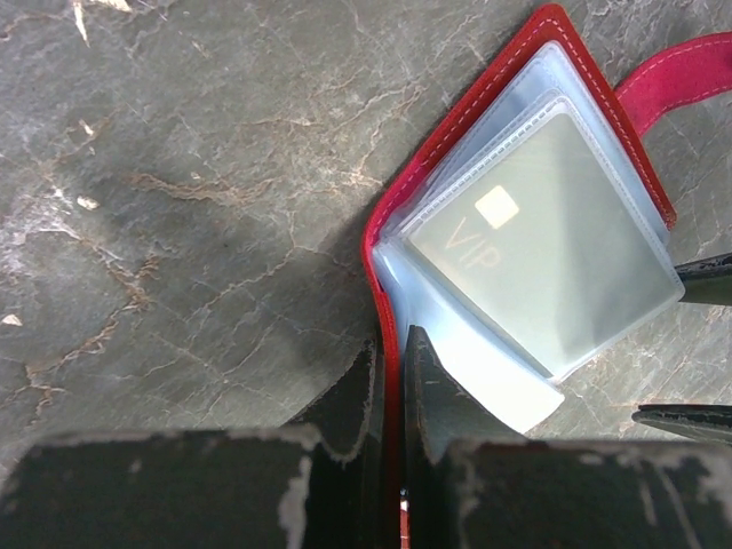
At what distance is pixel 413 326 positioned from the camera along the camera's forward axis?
143mm

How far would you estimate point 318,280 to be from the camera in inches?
5.50

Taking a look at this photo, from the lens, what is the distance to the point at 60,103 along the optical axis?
0.344ft

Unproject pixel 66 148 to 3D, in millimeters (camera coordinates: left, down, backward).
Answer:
(62, -27, -108)

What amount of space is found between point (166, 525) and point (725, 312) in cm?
26.8

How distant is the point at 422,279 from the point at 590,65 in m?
0.083

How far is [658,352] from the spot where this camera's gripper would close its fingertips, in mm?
140

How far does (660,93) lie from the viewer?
6.35 inches

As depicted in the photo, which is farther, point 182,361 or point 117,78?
point 182,361

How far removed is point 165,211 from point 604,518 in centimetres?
11.3

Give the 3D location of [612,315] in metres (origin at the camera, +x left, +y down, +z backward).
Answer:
(-0.083, 0.014, -0.160)

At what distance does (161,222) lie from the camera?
120 mm

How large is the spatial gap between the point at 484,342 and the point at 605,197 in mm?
58

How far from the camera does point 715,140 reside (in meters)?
0.181

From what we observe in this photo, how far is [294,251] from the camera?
134 mm

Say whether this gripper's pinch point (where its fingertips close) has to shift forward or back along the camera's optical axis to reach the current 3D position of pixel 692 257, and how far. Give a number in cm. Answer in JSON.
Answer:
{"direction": "forward", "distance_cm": 5.1}

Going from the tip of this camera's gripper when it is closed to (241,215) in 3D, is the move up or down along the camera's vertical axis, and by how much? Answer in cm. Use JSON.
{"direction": "up", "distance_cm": 3.4}

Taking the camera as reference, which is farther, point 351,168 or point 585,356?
point 585,356

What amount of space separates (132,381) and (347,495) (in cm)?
10.0

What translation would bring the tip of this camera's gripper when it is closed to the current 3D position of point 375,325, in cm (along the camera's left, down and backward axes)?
(0.6, -0.3, -0.3)

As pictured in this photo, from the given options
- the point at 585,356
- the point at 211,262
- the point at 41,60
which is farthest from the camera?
the point at 585,356

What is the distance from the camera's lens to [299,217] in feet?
0.431

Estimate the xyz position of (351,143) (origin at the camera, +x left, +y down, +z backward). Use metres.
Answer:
(0.003, -0.034, -0.130)

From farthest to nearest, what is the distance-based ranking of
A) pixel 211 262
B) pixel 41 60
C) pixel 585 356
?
1. pixel 585 356
2. pixel 211 262
3. pixel 41 60

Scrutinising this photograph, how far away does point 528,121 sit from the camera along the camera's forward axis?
125mm

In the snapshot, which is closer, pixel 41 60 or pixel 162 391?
pixel 41 60
